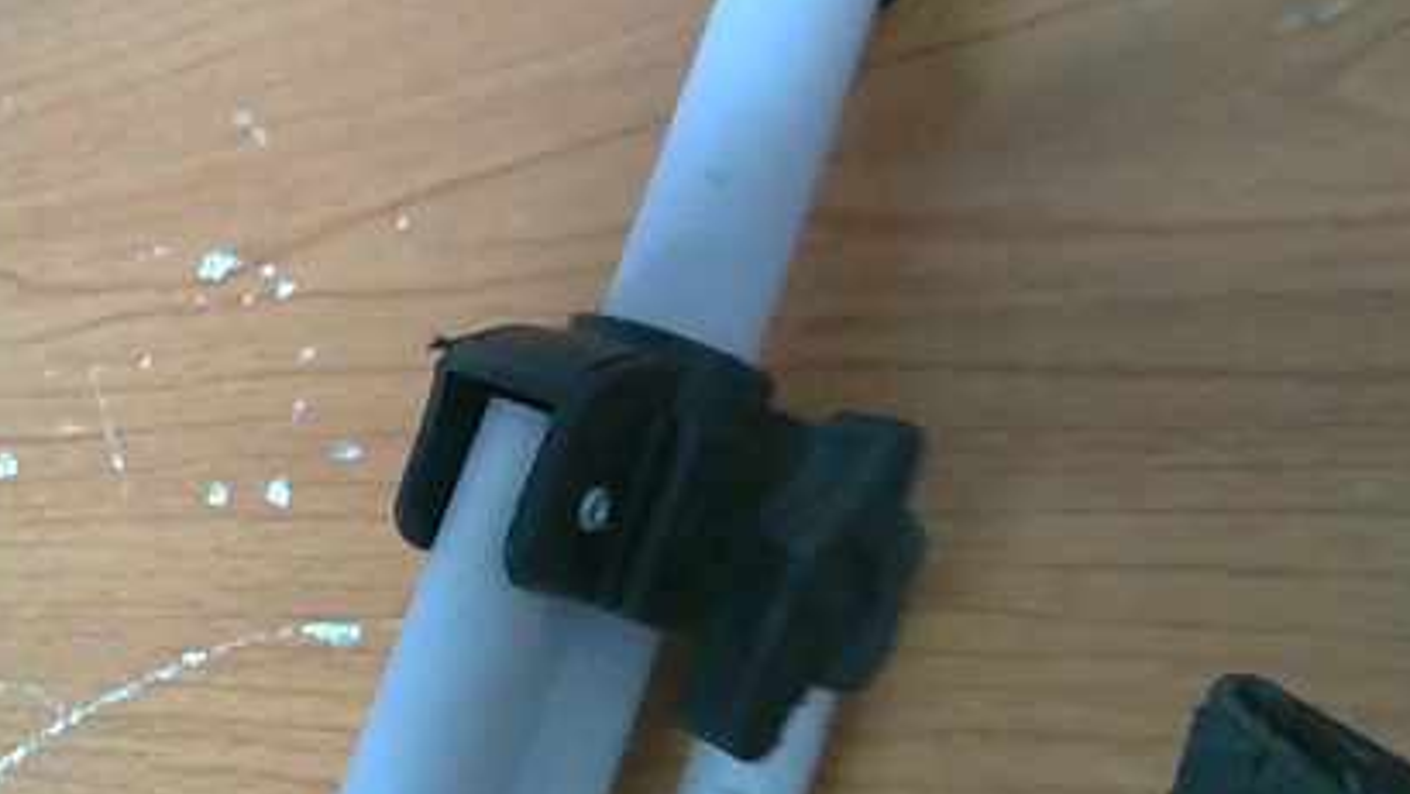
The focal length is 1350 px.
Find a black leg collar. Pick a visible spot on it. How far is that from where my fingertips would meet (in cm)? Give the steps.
Where the fingertips would meet: at (531, 713), depth ≈ 9.6 cm
Black leg collar: at (651, 500), depth ≈ 13.1 cm
Ahead = object depth - fingertip depth = 13.1 - 9.6 = 3.5 cm
Right of the fingertips ≈ 1.2 cm
Down from the fingertips ≈ -0.9 cm
Total distance = sqrt(ahead^2 + right^2 + down^2) = sqrt(3.5^2 + 1.2^2 + (-0.9)^2) = 3.8 cm
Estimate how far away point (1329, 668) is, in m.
0.137
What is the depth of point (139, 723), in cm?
21.1
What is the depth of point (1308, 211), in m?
0.151
